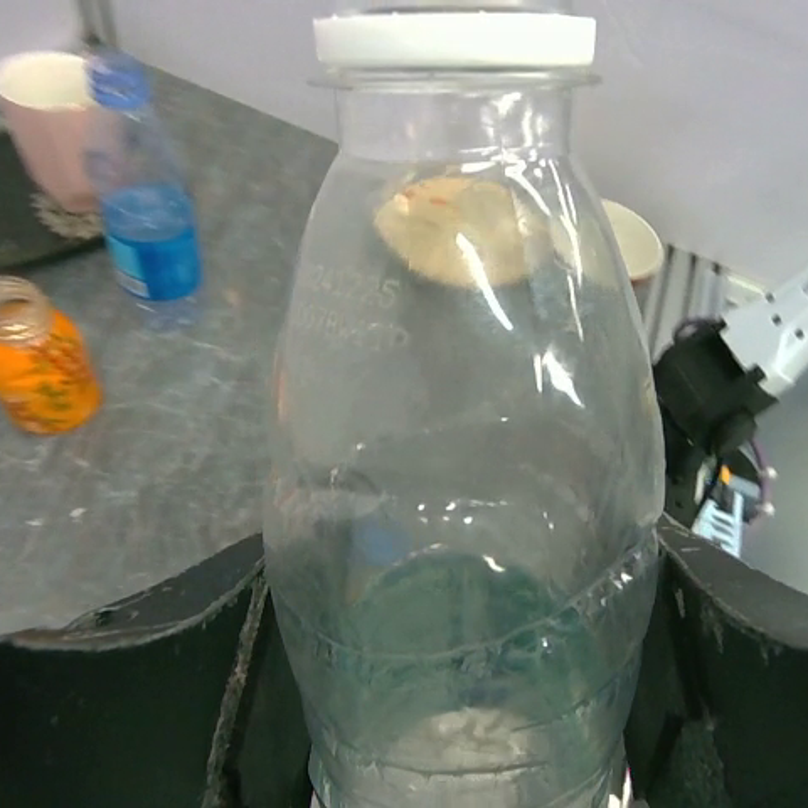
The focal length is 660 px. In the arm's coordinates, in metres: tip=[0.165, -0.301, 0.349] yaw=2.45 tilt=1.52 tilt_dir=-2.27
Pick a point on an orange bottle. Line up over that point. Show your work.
Orange bottle: at (29, 352)
Spot straight below the gripper: (367, 749)
Offset right in the image ~ -0.245 m
Offset up in the image ~ 0.206 m
Image right, in the arm's axes = (cos(yaw), sin(yaw)) = (cos(2.45), sin(2.45)) = (-0.770, 0.638)
Image up, in the arm's axes = (-sin(yaw), cos(yaw)) = (-0.638, -0.770)
Move = offset right * image right + offset up * image up = -0.245 * (-0.770, 0.638) + 0.206 * (-0.638, -0.770) = (0.057, -0.315) m
Target = tip + move = (0.165, -0.301) + (0.057, -0.315) = (0.222, -0.616) m
Distance to move = sqrt(0.057**2 + (-0.315)**2) = 0.320 m
Already lined up (within 0.02 m)? 0.320 >= 0.02, so no
